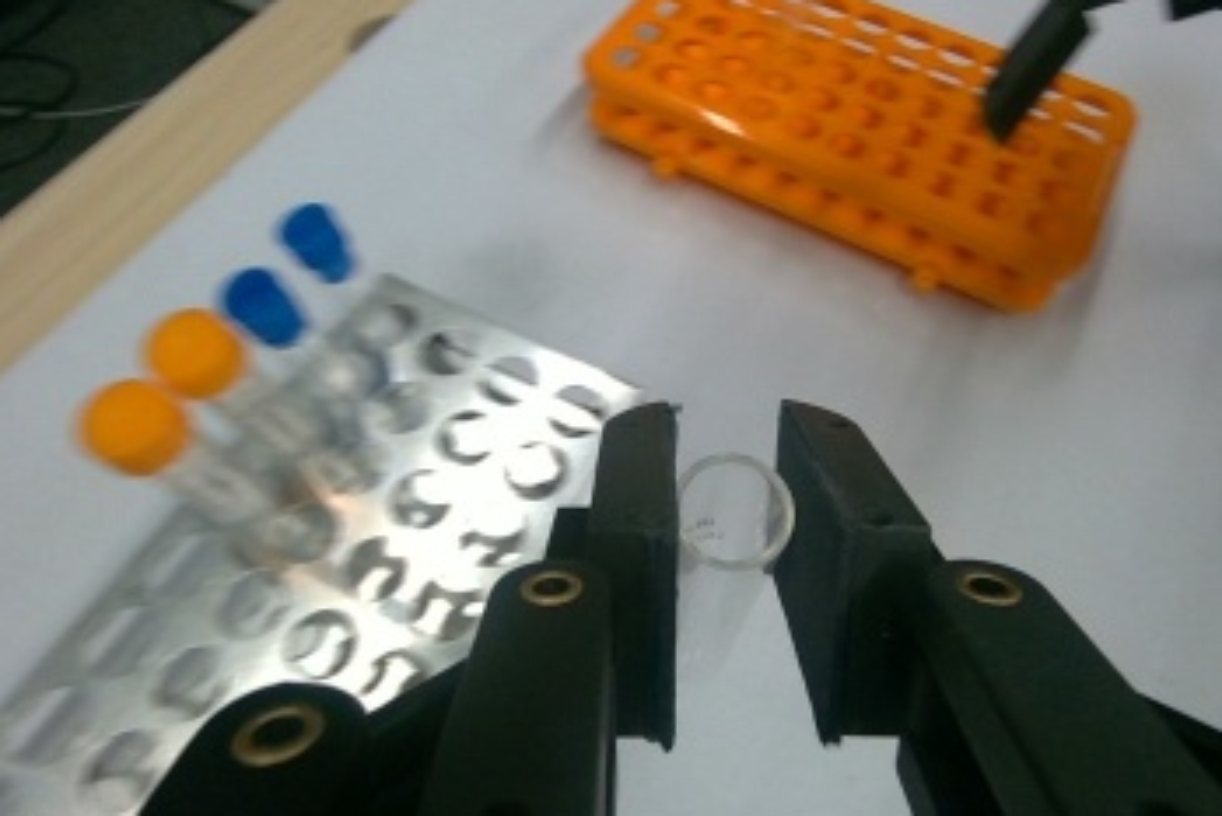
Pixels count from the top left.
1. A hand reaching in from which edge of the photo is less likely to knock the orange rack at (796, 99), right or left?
Left.
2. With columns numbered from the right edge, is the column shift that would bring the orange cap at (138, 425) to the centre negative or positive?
Negative.
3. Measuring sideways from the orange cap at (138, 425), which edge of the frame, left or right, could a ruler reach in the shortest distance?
Left.
